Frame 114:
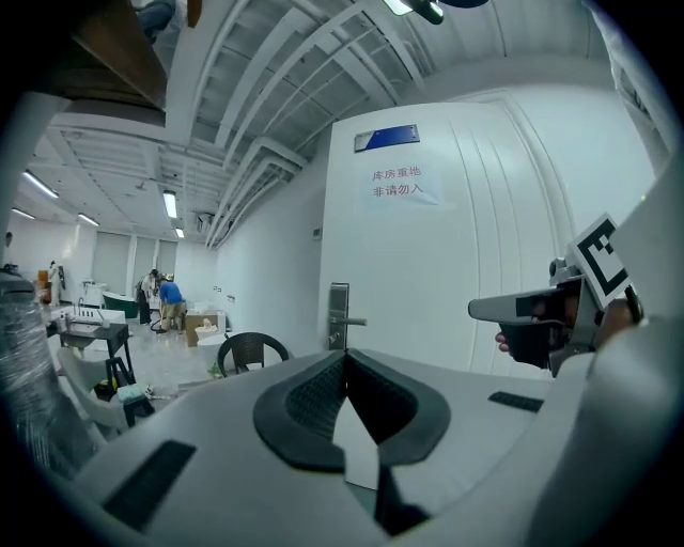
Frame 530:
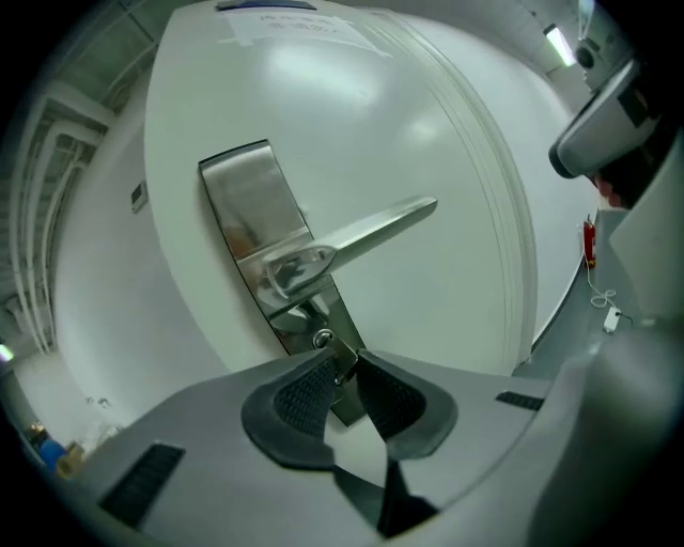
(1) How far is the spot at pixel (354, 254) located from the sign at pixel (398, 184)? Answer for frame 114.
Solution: Roughly 0.317 m in a straight line.
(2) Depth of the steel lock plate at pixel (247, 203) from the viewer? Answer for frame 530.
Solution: The depth is 0.116 m.
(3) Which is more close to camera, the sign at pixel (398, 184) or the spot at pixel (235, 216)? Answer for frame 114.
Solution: That's the sign at pixel (398, 184).
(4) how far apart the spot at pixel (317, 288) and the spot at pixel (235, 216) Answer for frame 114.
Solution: approx 2.608 m
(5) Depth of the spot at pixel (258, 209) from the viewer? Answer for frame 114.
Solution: The depth is 2.114 m.
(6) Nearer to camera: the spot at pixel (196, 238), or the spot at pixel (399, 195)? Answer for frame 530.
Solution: The spot at pixel (196, 238) is nearer.
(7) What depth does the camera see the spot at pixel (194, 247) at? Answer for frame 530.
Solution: 0.106 m from the camera.
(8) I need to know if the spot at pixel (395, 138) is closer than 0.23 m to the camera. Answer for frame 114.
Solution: no
